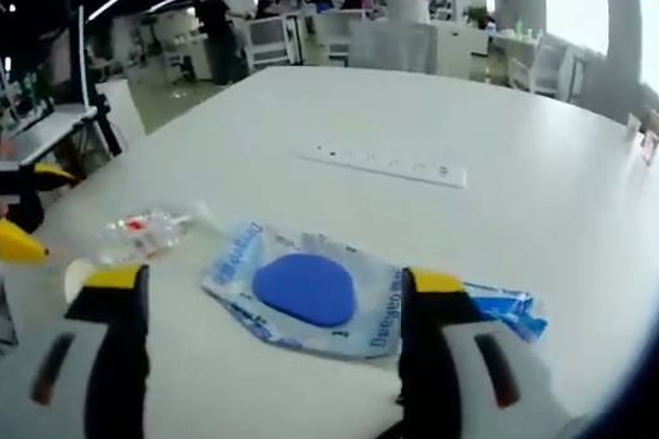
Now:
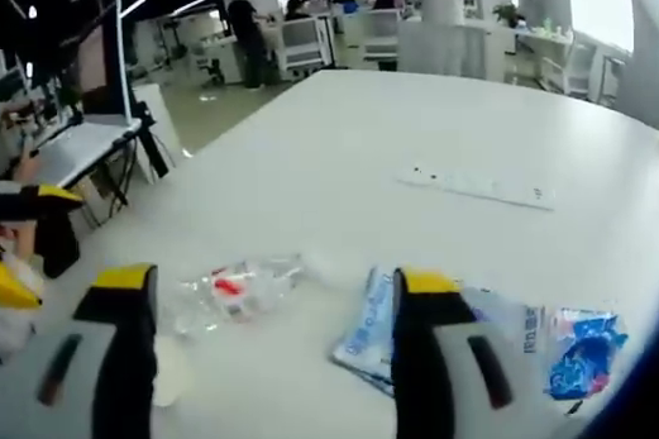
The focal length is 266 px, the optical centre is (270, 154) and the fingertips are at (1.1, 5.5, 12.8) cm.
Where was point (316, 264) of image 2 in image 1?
[207, 216]
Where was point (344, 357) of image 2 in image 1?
[212, 287]
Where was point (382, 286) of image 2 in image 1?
[249, 233]
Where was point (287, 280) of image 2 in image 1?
[178, 225]
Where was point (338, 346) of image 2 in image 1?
[206, 277]
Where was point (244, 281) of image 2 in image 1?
[147, 221]
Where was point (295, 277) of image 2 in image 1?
[186, 225]
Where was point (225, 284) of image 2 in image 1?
[135, 223]
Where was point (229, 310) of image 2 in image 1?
[135, 243]
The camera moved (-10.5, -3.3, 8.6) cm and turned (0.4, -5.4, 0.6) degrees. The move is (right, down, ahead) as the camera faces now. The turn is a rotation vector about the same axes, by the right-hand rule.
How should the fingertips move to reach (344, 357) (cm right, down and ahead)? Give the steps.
In image 1: (212, 287)
Lens distortion: too large to triangulate
Depth by eye ≈ 17.9 cm
Right of the camera ≈ 6.6 cm
Down from the camera ≈ 18.0 cm
From the fingertips = (right, down, depth) − fingertips = (6.6, 18.0, 17.9) − (1.1, 5.5, 12.8) = (5.5, 12.5, 5.1) cm
Would the fingertips close on that exact spot? no
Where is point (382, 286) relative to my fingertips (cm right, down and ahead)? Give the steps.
In image 1: (249, 233)
Lens distortion: too large to triangulate
Depth by eye ≈ 22.1 cm
Right of the camera ≈ 10.9 cm
Down from the camera ≈ 12.9 cm
From the fingertips = (right, down, depth) − fingertips = (10.9, 12.9, 22.1) − (1.1, 5.5, 12.8) = (9.8, 7.4, 9.3) cm
Would the fingertips close on that exact spot? no
